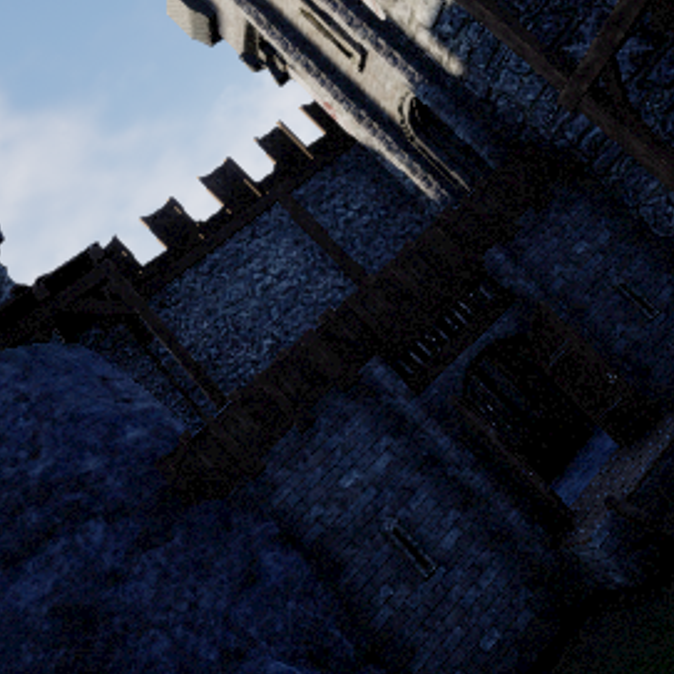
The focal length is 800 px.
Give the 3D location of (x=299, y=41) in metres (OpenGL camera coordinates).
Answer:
(-0.97, 7.76, -19.80)

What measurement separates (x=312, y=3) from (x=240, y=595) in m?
13.2

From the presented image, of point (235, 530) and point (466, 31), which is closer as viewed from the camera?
point (235, 530)

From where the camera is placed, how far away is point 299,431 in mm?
13151

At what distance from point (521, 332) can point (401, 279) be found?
2254 mm

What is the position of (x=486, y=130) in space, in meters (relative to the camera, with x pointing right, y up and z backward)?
(3.18, 4.38, -16.15)

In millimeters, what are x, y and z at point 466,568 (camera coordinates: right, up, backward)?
(1995, -3326, -12876)

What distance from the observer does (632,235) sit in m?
14.9

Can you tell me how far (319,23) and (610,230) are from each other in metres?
8.86

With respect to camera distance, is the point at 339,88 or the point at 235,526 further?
the point at 339,88

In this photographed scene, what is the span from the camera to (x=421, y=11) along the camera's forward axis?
15.5 m

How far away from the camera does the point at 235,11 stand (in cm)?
2071

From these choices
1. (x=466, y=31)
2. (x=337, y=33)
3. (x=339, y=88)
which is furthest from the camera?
(x=339, y=88)

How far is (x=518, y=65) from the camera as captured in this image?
48.0 feet

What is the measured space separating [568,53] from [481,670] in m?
10.3

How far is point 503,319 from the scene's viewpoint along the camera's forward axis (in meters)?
14.1

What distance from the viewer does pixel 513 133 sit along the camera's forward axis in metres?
16.0

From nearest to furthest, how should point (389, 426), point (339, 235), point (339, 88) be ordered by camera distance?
point (389, 426) < point (339, 88) < point (339, 235)

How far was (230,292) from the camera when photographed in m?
21.1

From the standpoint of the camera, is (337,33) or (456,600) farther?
(337,33)

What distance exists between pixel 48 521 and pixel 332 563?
4085 millimetres

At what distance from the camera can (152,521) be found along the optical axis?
40.5ft

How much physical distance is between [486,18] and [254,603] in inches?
362
